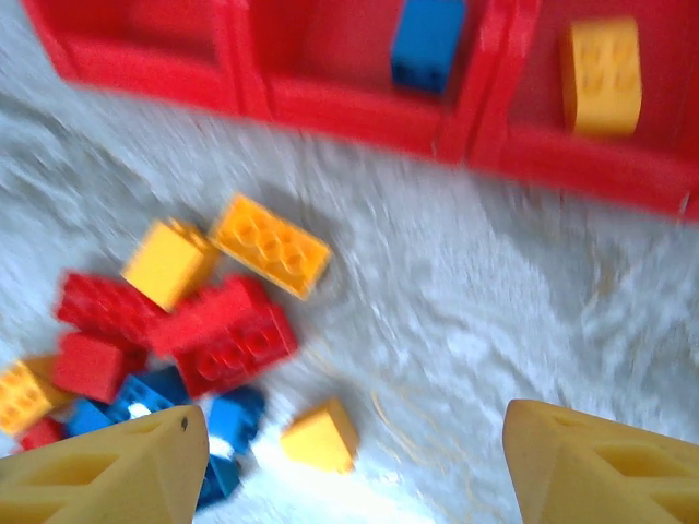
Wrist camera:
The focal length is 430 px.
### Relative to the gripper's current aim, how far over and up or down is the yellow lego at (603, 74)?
right by 131 mm, then up by 67 mm

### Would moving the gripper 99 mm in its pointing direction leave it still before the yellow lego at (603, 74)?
yes

